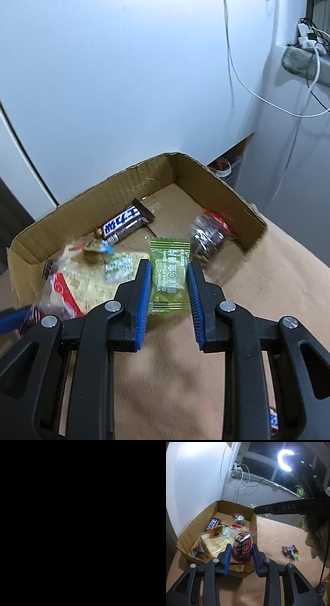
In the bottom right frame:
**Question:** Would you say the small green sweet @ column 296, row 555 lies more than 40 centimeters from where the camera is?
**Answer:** No

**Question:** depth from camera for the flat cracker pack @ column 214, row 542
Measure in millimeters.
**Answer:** Approximately 167 millimeters.

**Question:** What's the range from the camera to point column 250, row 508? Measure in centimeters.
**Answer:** It's about 31.7 centimeters away.

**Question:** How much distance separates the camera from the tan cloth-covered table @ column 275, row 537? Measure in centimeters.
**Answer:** The depth is 31.5 centimeters.

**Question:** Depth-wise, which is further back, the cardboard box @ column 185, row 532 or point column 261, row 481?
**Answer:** Point column 261, row 481 is deeper.

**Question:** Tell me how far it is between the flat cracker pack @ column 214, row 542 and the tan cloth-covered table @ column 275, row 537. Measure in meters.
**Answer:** Close to 0.245 meters.

